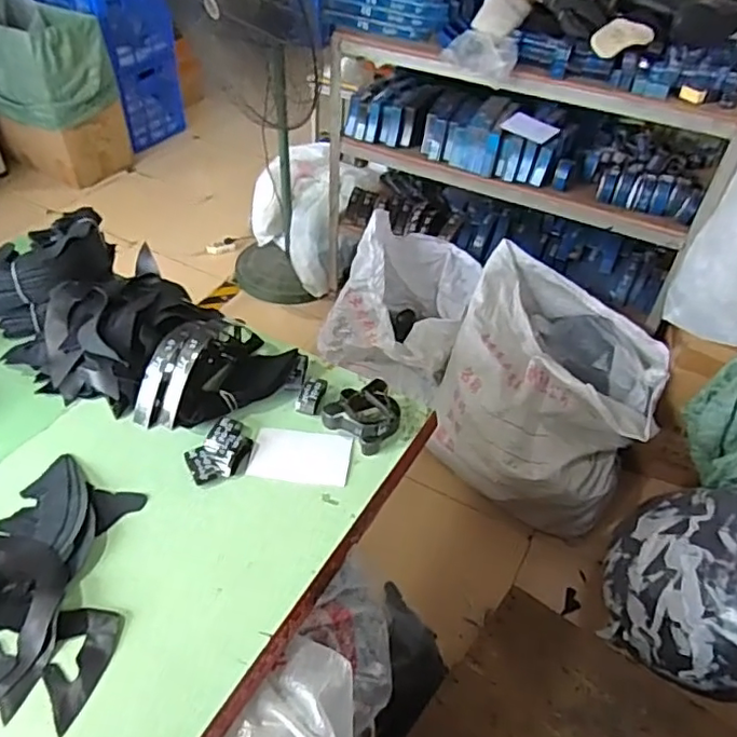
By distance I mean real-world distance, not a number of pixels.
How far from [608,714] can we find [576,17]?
4.982ft

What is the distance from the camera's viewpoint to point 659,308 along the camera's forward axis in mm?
1605

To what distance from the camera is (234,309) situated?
93.39 inches

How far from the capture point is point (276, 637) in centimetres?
77.9

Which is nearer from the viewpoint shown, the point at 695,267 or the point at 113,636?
the point at 113,636

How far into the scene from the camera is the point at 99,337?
1.029 m

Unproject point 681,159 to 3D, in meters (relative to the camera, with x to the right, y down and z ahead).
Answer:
(0.841, -0.561, 1.677)

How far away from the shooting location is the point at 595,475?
1.626 meters

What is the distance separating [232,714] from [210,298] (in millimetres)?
1904

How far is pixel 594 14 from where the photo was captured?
4.743 feet

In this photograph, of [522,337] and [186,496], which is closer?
[186,496]

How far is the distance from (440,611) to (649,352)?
865mm

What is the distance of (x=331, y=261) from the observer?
2.182 meters

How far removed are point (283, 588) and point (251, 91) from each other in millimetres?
1736

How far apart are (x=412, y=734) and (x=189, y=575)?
0.695 m

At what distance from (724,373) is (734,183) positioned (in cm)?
43.6

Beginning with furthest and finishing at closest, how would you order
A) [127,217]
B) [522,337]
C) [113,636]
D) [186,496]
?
[127,217], [522,337], [186,496], [113,636]

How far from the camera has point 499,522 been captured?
175.2 cm

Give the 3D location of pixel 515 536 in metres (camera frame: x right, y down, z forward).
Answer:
(0.414, 0.476, 1.729)

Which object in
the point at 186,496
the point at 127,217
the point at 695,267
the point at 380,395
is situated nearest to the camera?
the point at 186,496

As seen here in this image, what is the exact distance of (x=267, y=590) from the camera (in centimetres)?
81.1

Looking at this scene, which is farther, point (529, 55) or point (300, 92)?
point (300, 92)

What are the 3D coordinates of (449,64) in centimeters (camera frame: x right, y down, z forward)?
(20.0, -75.1, 155.0)
